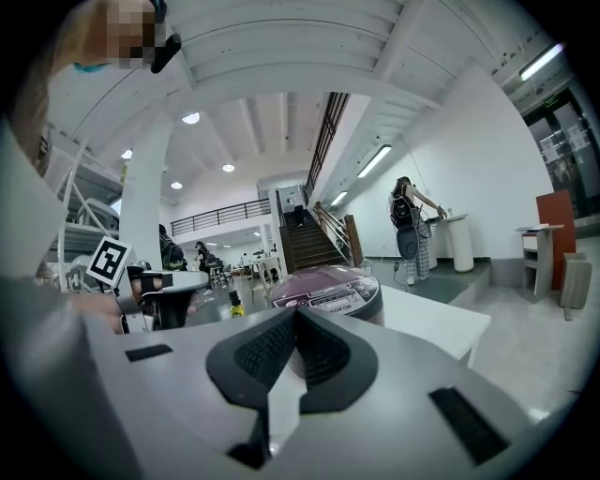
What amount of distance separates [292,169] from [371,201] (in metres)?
5.05

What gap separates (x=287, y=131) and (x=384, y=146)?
5.39 m

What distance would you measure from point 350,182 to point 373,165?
5.417ft

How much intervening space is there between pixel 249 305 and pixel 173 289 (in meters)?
2.65

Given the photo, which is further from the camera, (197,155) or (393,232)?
(197,155)

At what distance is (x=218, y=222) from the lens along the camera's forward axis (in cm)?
672.3

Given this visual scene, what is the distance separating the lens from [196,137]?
450.0cm

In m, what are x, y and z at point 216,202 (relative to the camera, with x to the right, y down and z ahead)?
(-4.460, -1.900, 6.868)

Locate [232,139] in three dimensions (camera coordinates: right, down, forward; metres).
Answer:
(-3.119, -4.571, 5.454)

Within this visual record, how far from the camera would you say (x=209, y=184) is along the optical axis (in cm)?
686.9

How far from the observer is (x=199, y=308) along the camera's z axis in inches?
101.07

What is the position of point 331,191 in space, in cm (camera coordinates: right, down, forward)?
(110.5, -156.3, 465.3)

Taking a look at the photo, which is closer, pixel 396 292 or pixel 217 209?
pixel 396 292

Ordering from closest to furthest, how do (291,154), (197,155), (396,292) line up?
(396,292)
(197,155)
(291,154)

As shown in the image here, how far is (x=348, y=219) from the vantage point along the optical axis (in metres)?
2.79

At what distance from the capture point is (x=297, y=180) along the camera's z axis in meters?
7.77

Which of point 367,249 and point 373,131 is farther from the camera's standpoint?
point 367,249

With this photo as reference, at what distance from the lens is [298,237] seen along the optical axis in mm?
4579

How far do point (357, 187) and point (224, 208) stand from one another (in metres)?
6.28

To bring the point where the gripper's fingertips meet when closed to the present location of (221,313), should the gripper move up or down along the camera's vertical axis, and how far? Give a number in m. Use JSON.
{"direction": "down", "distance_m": 1.348}

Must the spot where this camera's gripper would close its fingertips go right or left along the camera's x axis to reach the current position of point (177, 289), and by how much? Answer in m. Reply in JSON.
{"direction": "left", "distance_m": 0.170}

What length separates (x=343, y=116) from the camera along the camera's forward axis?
1882mm

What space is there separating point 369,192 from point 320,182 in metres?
1.50

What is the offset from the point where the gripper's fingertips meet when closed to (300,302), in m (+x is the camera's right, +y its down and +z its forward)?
(0.009, 0.066, 0.138)

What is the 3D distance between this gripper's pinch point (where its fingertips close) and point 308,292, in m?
0.18

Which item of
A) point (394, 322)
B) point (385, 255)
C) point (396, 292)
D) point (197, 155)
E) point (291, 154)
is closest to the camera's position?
point (394, 322)

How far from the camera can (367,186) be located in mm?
3786
